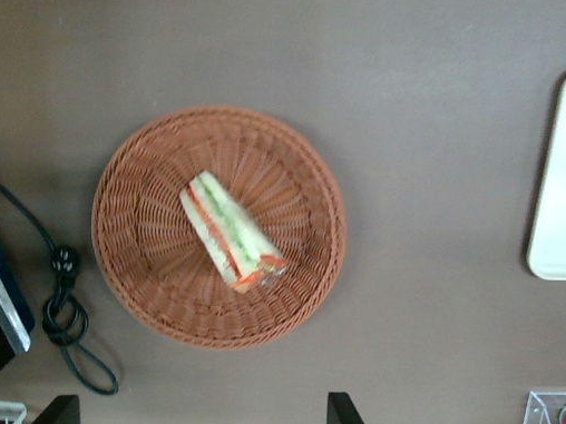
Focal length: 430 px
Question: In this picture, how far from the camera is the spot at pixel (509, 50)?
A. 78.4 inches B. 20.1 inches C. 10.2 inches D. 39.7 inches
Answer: B

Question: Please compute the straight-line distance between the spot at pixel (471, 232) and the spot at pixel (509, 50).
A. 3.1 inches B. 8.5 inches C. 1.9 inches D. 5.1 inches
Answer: B

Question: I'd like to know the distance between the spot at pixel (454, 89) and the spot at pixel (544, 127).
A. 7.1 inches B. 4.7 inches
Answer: B

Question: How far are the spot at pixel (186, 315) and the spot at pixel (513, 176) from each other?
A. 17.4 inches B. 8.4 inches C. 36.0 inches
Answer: A

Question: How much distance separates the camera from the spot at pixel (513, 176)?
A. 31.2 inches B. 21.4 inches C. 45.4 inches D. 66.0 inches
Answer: B

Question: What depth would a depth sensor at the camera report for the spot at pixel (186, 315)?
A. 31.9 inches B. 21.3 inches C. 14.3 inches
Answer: B

